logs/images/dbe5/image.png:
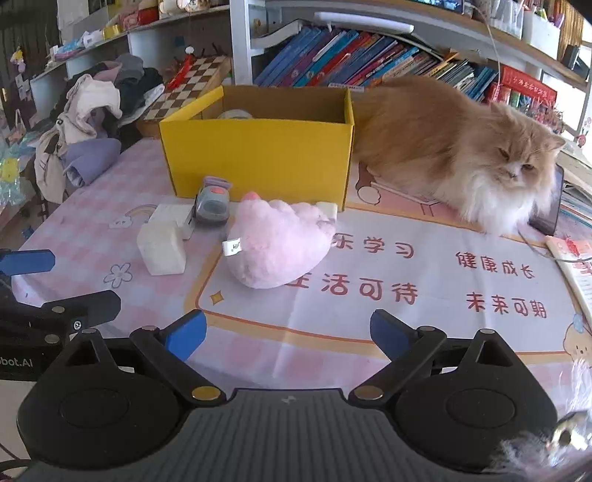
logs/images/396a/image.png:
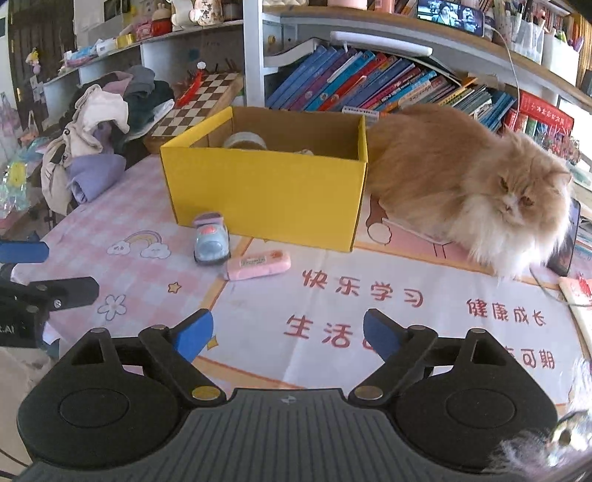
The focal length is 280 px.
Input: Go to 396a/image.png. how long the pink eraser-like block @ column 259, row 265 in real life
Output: 0.069 metres
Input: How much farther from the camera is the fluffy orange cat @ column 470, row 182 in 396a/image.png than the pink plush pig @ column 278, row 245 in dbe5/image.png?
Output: 0.091 metres
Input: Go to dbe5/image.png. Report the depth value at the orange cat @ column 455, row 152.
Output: 0.325 metres
